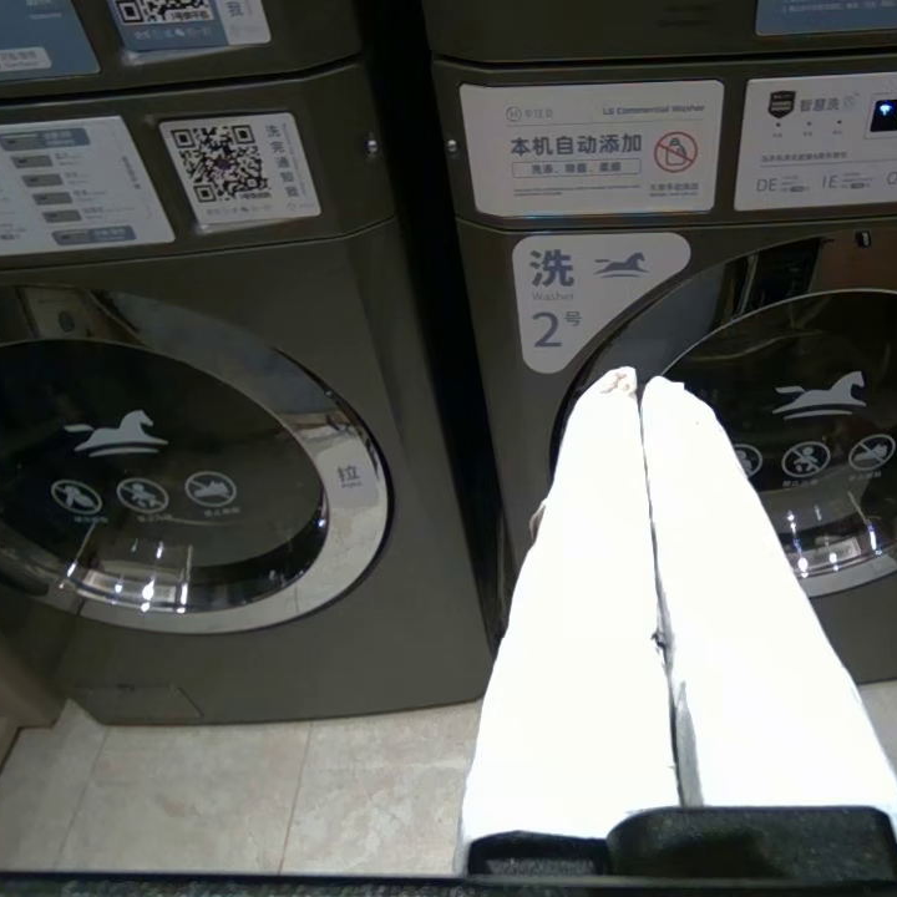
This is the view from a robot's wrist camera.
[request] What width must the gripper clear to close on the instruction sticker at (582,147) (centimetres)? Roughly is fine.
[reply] 10 cm
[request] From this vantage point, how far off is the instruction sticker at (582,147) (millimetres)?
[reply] 633 mm
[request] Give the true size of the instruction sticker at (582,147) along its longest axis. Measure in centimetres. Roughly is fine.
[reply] 19 cm
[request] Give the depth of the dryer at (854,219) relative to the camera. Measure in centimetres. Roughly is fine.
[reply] 68 cm
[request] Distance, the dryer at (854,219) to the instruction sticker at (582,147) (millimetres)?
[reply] 236 mm
